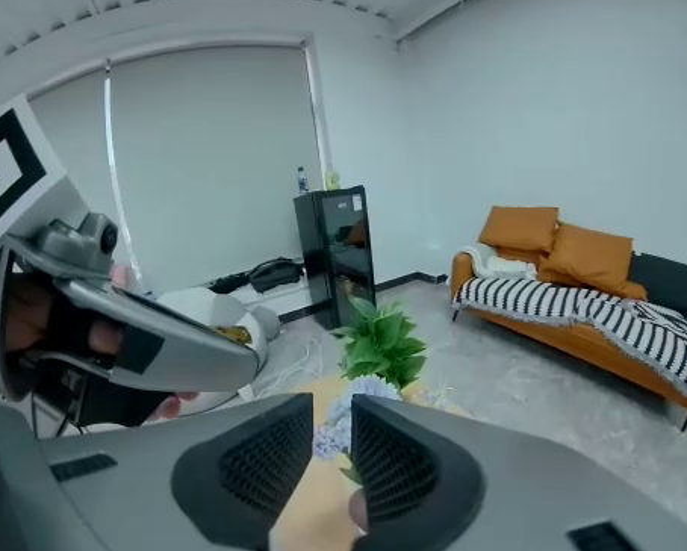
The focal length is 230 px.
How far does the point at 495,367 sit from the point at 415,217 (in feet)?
5.583

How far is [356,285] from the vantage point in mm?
1666

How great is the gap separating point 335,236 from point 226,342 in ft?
4.665

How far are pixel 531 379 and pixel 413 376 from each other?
107.9cm

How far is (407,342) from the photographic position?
19.92 inches

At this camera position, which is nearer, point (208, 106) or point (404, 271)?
point (208, 106)

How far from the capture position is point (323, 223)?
4.725ft

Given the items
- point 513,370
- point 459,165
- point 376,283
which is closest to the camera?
point 513,370

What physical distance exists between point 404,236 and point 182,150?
2226 mm

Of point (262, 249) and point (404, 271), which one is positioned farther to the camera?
point (404, 271)

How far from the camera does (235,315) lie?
154.4cm

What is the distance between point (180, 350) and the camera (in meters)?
0.079

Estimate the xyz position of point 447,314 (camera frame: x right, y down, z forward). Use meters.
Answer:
(0.870, 0.320, 1.821)

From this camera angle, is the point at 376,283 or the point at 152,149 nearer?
the point at 152,149

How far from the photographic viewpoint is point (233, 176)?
1.716 metres

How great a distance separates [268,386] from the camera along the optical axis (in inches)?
50.39

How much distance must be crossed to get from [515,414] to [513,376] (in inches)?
10.73

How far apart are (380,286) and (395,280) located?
0.207 m

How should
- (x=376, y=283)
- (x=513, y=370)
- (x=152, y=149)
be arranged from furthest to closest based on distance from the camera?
(x=376, y=283) > (x=152, y=149) > (x=513, y=370)

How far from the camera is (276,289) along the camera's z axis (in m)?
1.897

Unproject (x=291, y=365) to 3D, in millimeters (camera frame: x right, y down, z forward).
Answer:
(-352, 612, 1467)

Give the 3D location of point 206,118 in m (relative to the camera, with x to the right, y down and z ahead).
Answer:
(-1.103, -1.290, 1.486)

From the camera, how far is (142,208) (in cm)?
141.7
